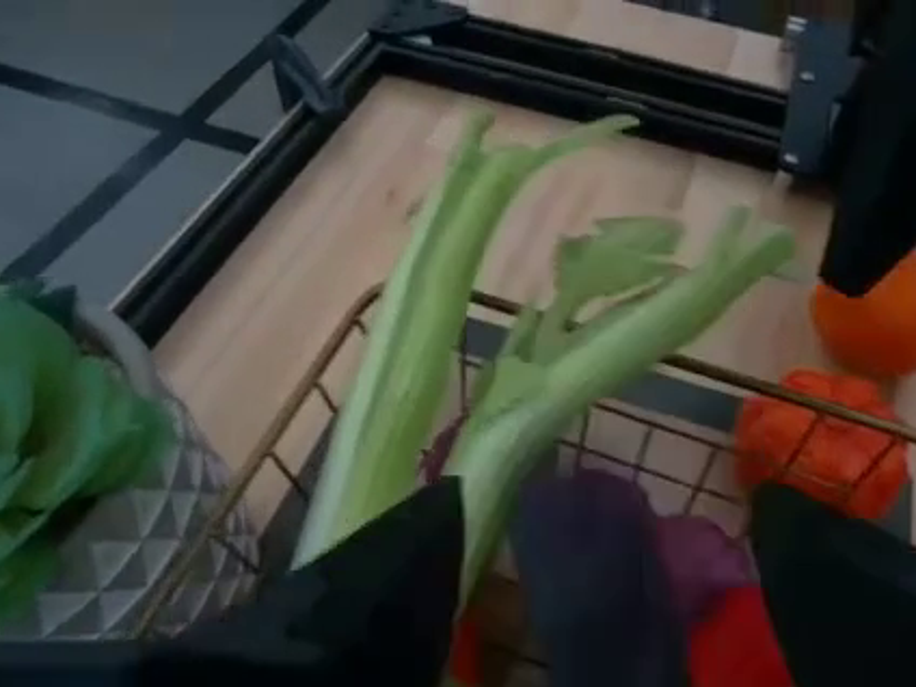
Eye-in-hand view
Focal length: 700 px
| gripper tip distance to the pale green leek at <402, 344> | 124 millimeters |
